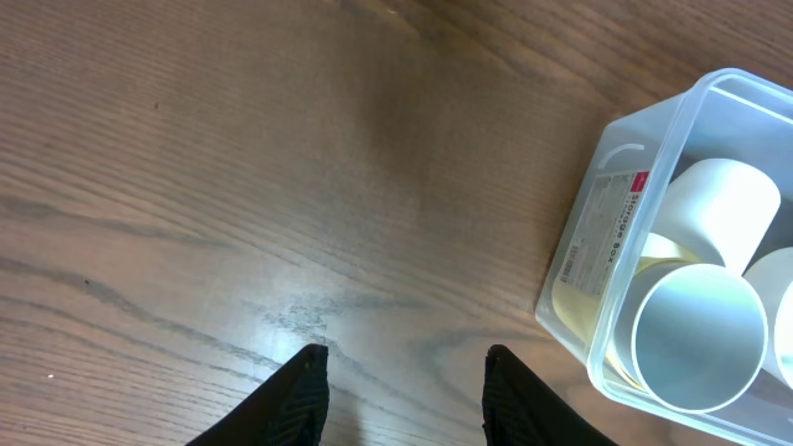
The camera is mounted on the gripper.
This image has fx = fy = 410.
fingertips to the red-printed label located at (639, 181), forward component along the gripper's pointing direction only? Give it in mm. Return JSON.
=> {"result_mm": 140}
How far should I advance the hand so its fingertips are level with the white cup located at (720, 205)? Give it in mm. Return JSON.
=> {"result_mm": 150}
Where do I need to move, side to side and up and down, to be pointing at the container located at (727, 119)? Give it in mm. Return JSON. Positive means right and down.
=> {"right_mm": 190, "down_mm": -26}
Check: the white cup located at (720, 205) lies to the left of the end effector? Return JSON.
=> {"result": false}
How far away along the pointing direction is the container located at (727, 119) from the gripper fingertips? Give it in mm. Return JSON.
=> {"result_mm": 164}
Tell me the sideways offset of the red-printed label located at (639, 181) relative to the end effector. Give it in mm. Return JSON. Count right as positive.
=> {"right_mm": 134}
